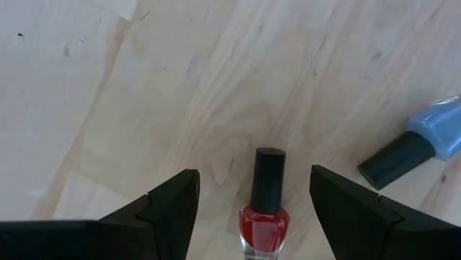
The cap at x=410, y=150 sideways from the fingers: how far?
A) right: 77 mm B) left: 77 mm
A)
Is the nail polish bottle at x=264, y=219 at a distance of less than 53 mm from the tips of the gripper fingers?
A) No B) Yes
B)
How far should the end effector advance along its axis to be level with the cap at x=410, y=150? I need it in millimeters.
7 mm
